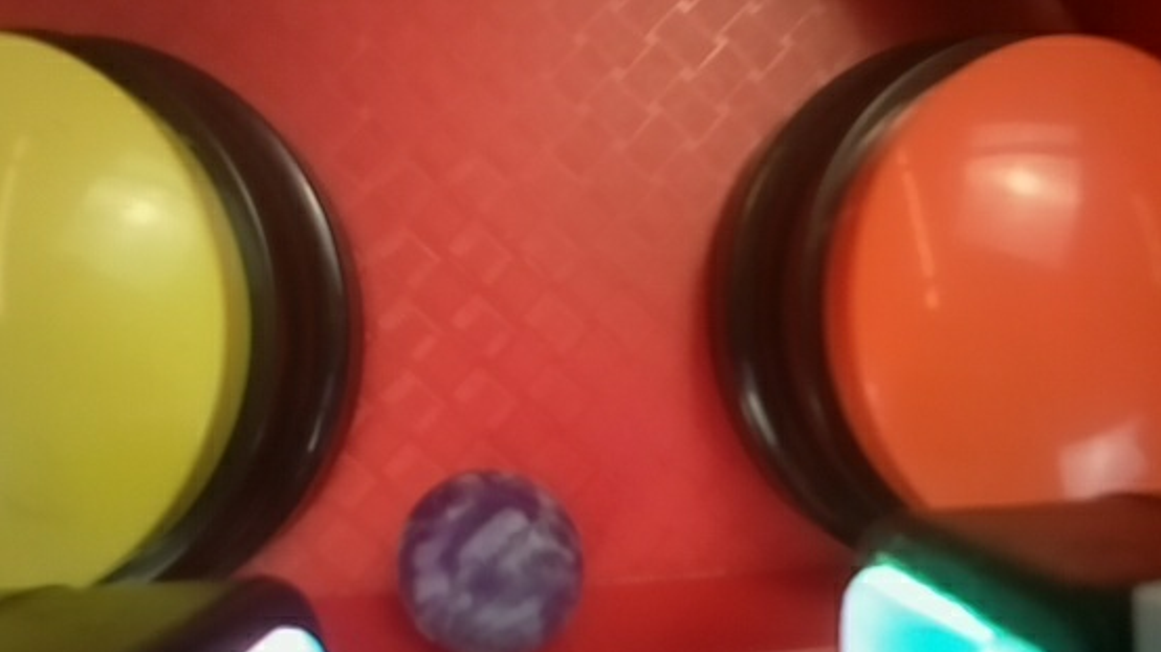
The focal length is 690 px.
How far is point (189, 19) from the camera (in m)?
0.105
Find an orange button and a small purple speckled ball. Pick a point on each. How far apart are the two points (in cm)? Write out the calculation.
Orange button: pixel (1053, 271), depth ≈ 8.4 cm
Small purple speckled ball: pixel (489, 567), depth ≈ 8.7 cm
Offset in the image plane ≈ 8.0 cm
Depth offset = 8.7 − 8.4 = 0.3 cm
Straight-line distance = √(offset in the image plane² + depth offset²) = √(8.0² + 0.3²) = 8.0 cm
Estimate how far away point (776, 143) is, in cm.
10.5
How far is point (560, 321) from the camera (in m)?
0.111
